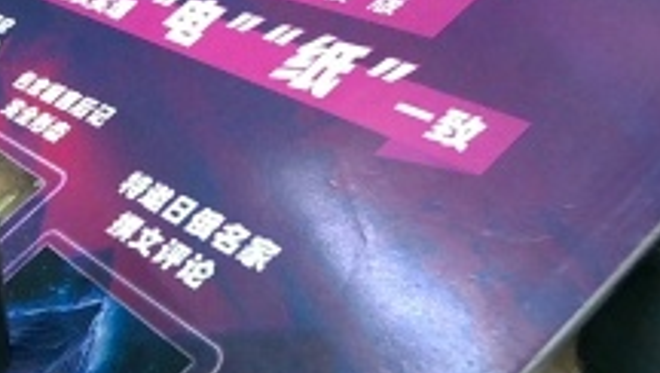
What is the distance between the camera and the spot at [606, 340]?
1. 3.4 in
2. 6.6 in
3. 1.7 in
1
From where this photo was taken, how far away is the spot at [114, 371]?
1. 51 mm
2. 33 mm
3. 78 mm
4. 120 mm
3
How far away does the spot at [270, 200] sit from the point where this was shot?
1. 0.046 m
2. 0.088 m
2
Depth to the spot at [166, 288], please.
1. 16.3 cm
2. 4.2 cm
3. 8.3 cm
3
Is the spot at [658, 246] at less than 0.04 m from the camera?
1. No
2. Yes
1
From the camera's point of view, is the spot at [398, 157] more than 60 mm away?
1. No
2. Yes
2
